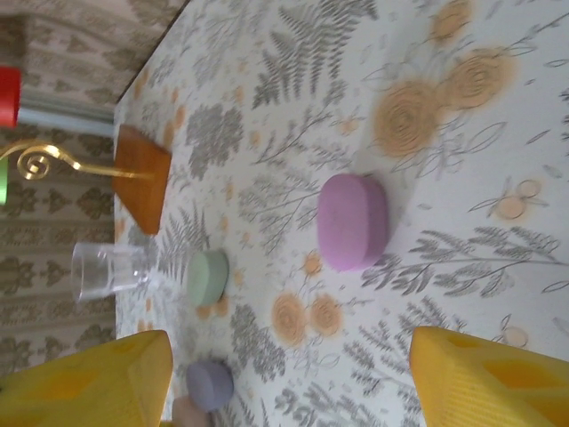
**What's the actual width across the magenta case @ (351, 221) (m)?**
Approximately 0.044 m.

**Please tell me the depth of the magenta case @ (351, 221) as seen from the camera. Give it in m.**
About 0.201 m from the camera.

